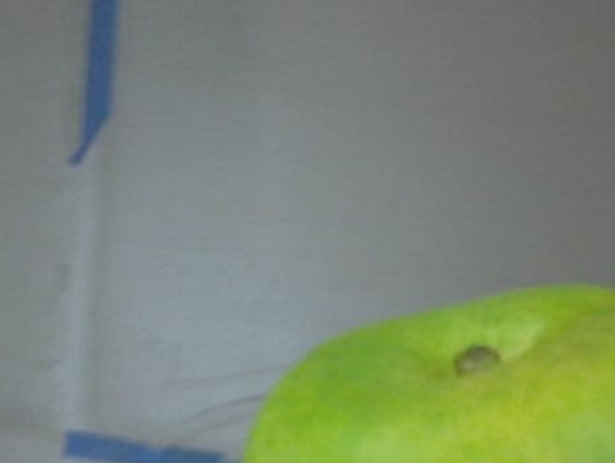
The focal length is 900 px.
the spot at pixel (459, 168) depth (inches):
10.9
measured depth of the spot at pixel (254, 235) (inches):
11.9
depth excess of the spot at pixel (41, 194) over the spot at pixel (557, 36) (inches):
2.5
